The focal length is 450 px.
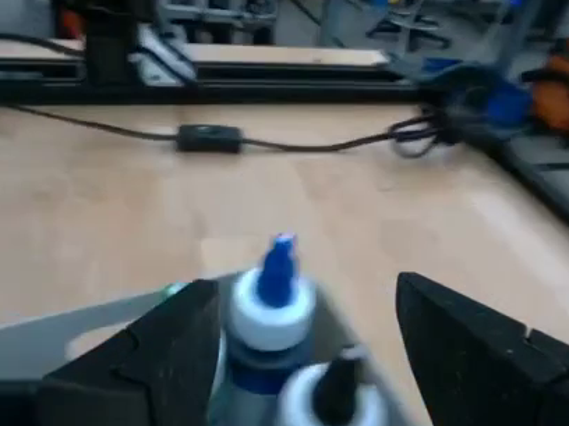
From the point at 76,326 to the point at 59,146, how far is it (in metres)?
0.26

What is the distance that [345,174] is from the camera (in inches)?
15.81

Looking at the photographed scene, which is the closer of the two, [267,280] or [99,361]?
[99,361]

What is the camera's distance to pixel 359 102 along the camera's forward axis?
1.703 feet

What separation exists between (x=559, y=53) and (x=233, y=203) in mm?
2635

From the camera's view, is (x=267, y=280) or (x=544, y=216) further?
(x=544, y=216)

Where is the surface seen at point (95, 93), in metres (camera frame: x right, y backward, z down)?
(-0.183, -0.430, -0.115)

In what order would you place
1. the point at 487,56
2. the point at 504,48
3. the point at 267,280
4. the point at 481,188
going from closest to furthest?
the point at 267,280, the point at 481,188, the point at 504,48, the point at 487,56

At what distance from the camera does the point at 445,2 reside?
3.67 meters

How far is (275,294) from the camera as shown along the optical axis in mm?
141

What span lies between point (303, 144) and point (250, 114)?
0.07 m

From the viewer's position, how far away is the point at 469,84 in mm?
525

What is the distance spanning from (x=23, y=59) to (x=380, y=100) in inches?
15.29

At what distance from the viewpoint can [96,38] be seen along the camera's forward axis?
412 mm

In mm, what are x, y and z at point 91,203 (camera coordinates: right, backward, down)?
(-141, -325, -7)

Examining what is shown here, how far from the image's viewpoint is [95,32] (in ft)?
1.34

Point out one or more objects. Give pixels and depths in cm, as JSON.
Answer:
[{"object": "blue-tipped bottle", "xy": [265, 306], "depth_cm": 14.5}]

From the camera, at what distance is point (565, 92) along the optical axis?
2294mm
